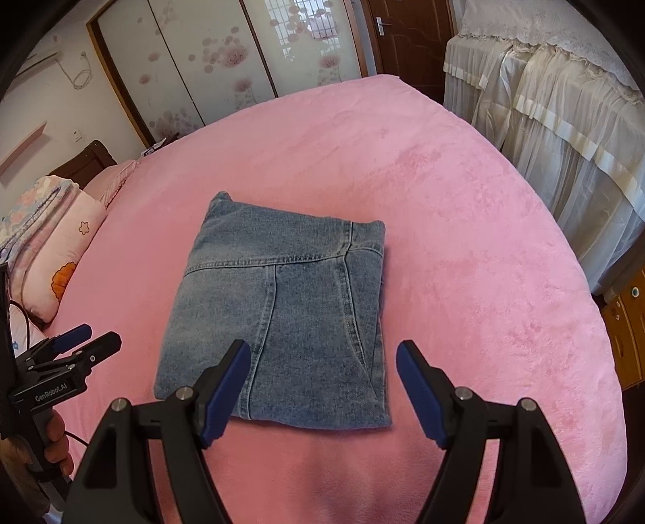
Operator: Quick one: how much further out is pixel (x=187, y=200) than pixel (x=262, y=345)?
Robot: by 12.9 in
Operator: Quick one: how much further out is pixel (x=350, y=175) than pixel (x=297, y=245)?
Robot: by 4.7 in
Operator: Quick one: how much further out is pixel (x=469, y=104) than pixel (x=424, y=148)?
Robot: by 22.4 in
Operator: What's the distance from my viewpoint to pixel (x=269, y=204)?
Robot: Approximately 17.4 in.
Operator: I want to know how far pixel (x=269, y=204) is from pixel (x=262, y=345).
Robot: They're about 11.4 in apart.
